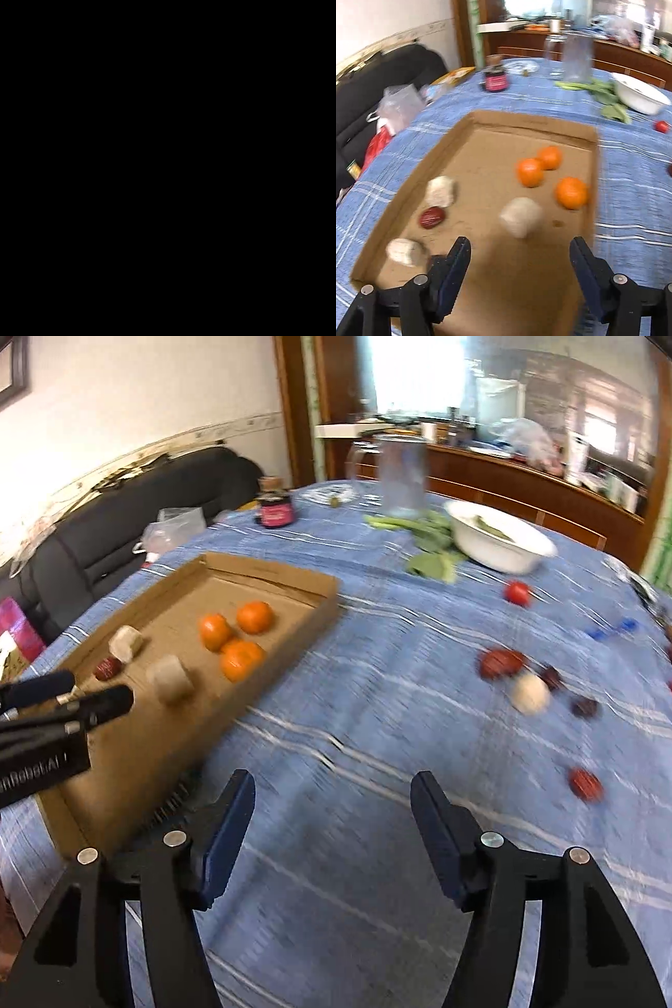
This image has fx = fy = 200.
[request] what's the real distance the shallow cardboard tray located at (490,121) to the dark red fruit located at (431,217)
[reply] 18.1 cm
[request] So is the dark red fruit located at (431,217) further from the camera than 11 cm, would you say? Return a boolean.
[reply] True
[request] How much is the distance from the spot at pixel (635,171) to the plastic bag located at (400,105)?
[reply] 77.9 cm
